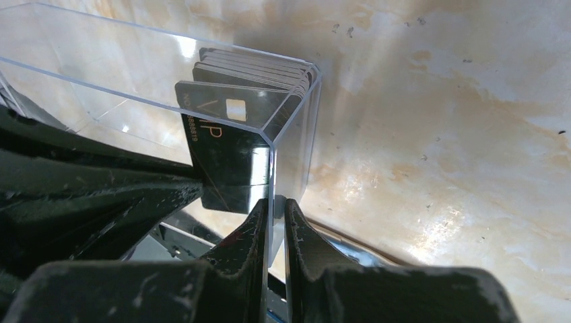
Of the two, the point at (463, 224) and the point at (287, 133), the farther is the point at (463, 224).
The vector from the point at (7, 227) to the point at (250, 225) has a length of 81 millimetres.
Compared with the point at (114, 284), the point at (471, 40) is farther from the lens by 70 millimetres.
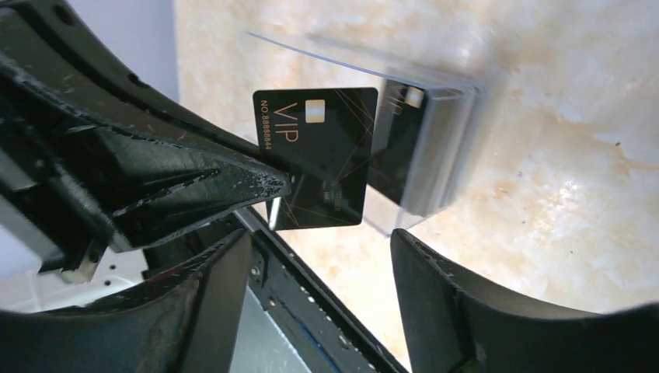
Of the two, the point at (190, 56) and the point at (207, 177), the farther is the point at (190, 56).
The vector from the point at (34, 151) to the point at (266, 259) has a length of 396 millimetres.
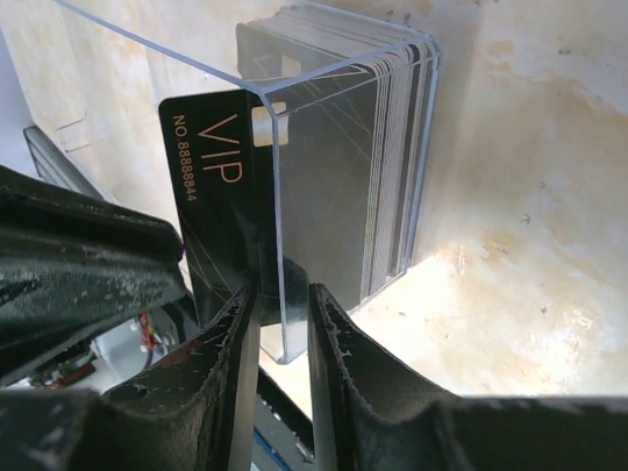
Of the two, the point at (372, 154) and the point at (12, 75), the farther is the point at (12, 75).
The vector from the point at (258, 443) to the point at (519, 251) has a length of 338 millimetres.
